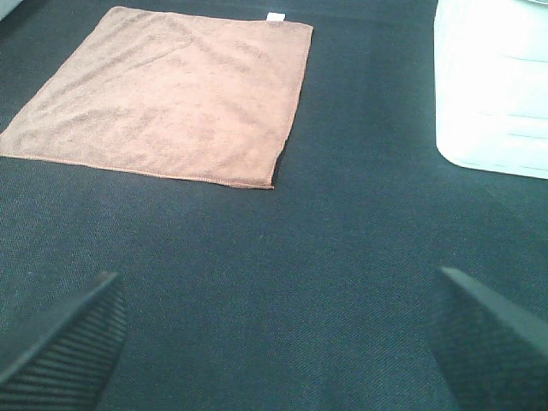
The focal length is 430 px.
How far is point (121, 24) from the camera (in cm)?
65.0
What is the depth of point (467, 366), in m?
0.099
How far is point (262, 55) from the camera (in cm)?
59.8
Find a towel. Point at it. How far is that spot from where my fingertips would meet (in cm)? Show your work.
Where the fingertips would meet: at (274, 302), depth ≈ 12.0 cm
Towel: at (164, 94), depth ≈ 54.8 cm
Ahead = object depth - fingertip depth = 54.8 - 12.0 = 42.8 cm
Right of the fingertips ≈ -14.0 cm
Down from the fingertips ≈ -15.4 cm
Straight-line distance = √(ahead² + right² + down²) = √(42.8² + (-14.0)² + (-15.4)²) = 47.6 cm
